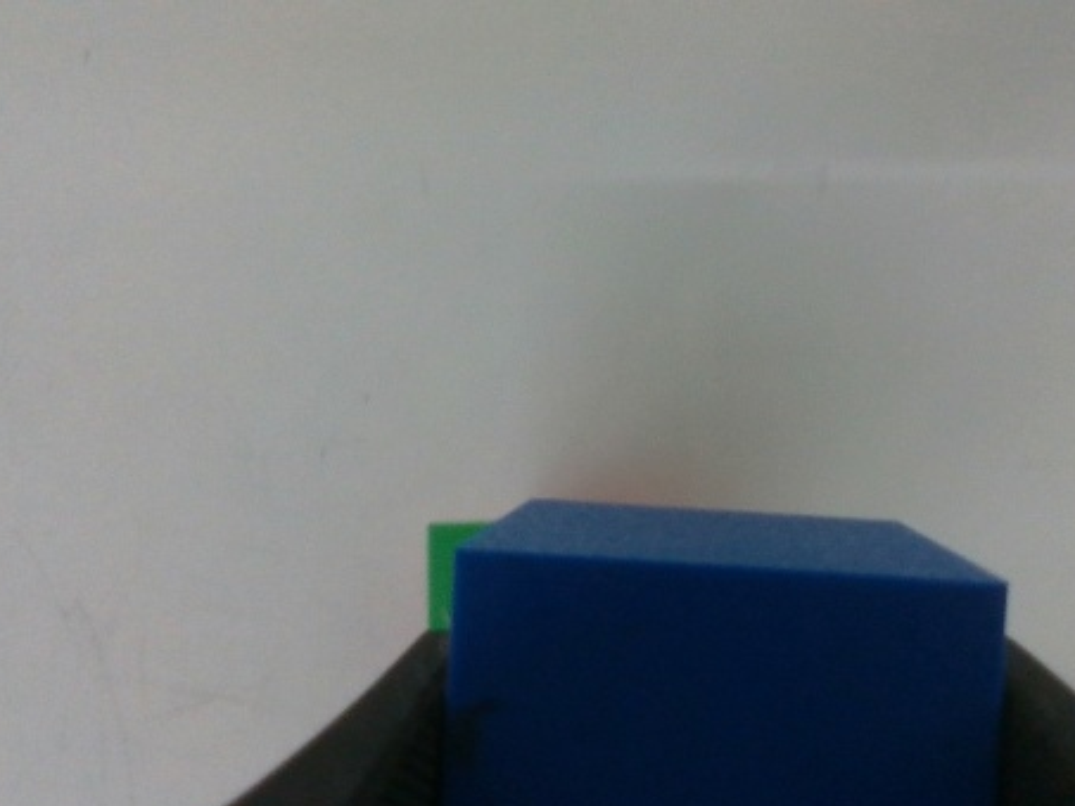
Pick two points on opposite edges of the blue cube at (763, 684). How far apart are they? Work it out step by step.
Actual size ~ 5.2 cm
Opposite edges: (450, 675), (1003, 691)
Apparent size = sqrt((1003 - 450)**2 + (691 - 675)**2) = 553 px
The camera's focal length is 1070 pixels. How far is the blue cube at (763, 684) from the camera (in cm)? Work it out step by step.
Depth = focal length * actual size / apparent size = 1070 * 5.2 / 553 = 10.1 cm
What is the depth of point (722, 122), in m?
0.316
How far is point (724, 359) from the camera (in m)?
0.305
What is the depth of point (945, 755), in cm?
10.2
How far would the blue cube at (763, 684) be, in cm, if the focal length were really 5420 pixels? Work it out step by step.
Depth = focal length * actual size / apparent size = 5420 * 5.2 / 553 = 51.0 cm
